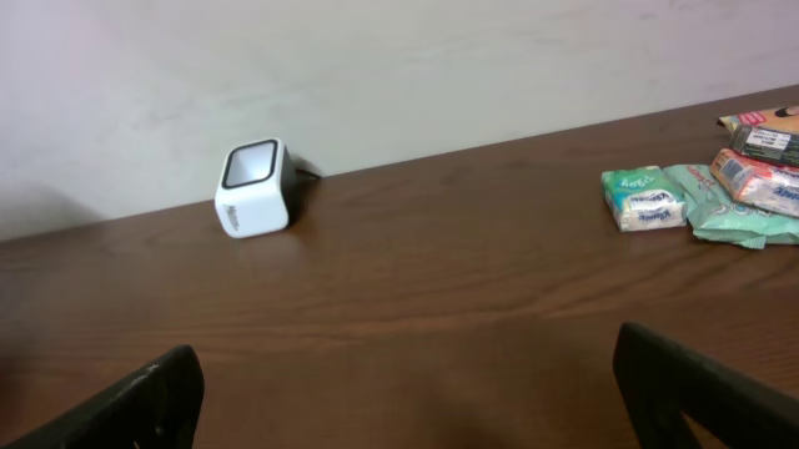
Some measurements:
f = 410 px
How much farther forward along the gripper's axis is the teal packet at pixel x=737, y=223 than the fingertips, in mm? Leave out the unit.
216

Should the end effector go left or right so it's aligned with the teal packet at pixel x=737, y=223?
right

